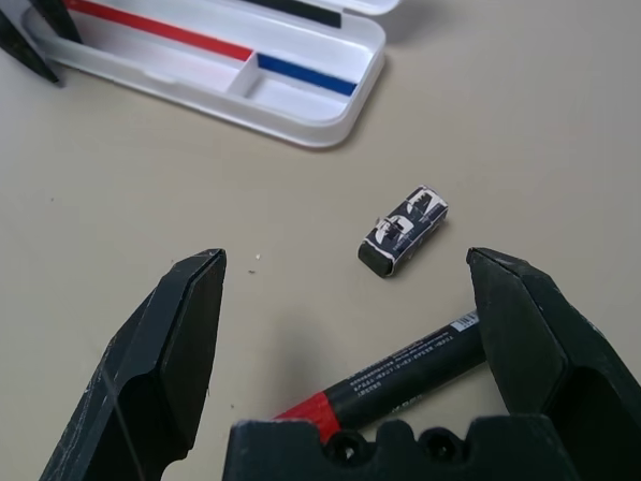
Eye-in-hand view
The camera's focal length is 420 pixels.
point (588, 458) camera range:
76 mm.
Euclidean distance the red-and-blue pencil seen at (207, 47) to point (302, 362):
183 mm.
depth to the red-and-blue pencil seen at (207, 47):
238 mm.
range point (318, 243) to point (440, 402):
81 mm.
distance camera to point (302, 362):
164 mm.
